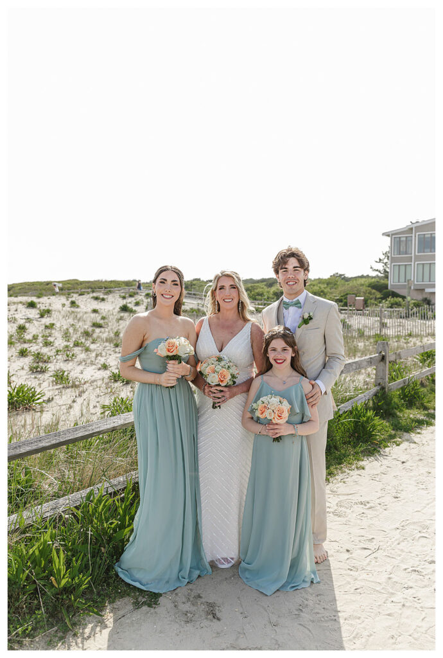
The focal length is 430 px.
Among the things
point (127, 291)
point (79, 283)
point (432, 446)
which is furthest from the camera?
point (79, 283)

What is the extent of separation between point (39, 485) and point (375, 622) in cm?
359

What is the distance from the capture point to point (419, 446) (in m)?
7.22

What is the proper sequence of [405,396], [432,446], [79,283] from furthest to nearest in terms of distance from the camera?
[79,283], [405,396], [432,446]

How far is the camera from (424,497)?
5.54m

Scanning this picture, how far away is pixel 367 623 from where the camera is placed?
3383 millimetres

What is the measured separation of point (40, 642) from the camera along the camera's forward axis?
3127 mm

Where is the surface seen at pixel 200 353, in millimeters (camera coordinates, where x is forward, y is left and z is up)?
(4141, 199, -236)

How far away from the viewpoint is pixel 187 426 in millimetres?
3982

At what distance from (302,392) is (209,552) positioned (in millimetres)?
1765

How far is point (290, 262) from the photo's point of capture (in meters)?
4.11

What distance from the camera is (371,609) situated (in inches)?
140

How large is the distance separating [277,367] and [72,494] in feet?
7.67

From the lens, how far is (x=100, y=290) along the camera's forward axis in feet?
130

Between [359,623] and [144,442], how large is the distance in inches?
88.3

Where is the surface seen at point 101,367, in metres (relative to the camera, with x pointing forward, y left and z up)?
(13.69, 3.78, -1.21)

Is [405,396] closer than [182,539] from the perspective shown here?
No

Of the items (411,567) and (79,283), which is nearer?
(411,567)

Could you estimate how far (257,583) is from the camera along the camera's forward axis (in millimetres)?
3768

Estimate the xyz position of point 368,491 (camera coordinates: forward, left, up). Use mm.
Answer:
(5688, -1934, -2128)

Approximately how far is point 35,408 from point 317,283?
4541cm

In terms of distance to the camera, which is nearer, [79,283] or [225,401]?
[225,401]

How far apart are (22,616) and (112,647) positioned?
750 mm
